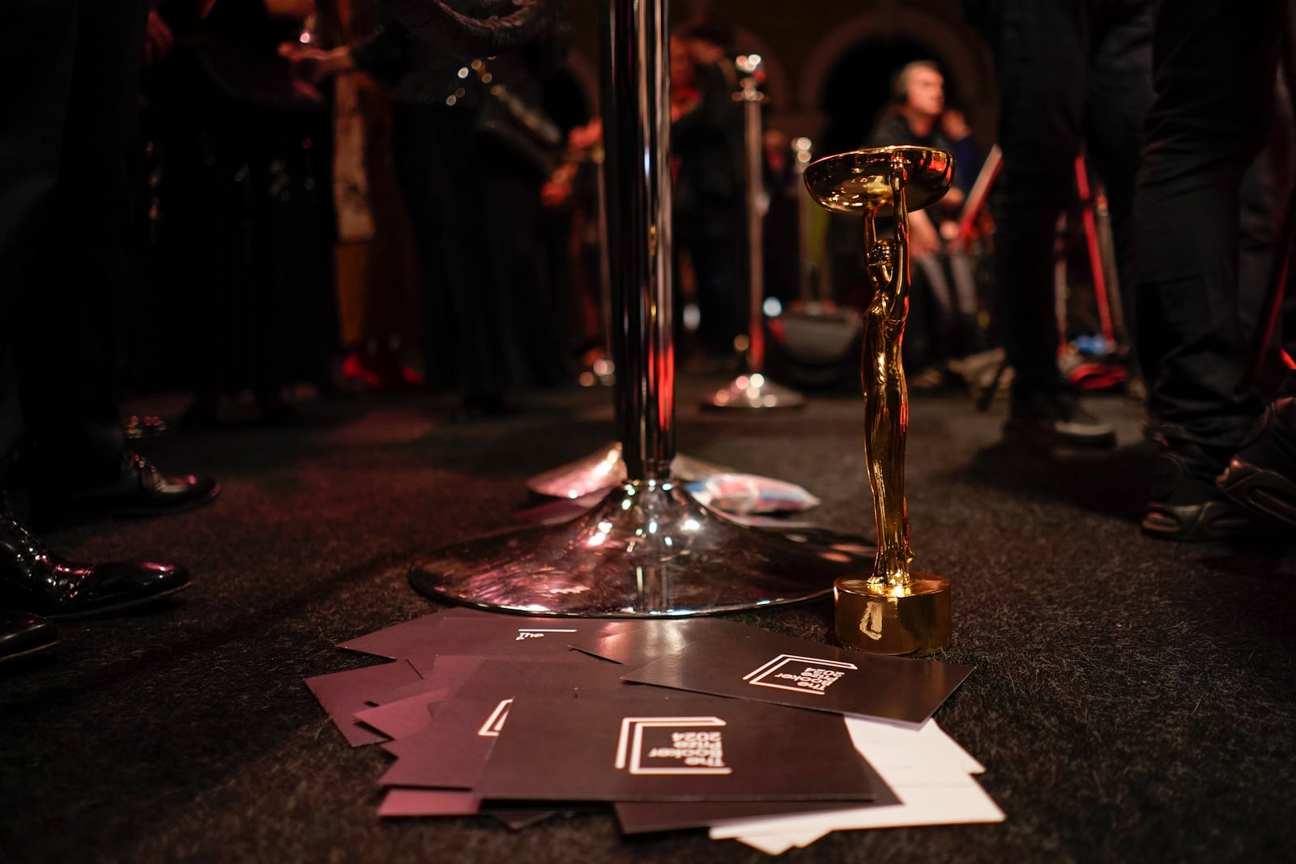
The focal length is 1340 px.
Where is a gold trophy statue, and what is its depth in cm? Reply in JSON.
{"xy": [891, 582], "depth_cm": 83.2}
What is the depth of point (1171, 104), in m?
1.15
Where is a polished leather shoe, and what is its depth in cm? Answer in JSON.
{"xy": [142, 492], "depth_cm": 133.8}
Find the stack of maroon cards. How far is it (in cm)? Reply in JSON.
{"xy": [622, 718], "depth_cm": 72.0}
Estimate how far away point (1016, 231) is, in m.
1.56
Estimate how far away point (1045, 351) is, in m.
1.64
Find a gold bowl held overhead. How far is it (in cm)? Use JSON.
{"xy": [874, 179], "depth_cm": 80.2}
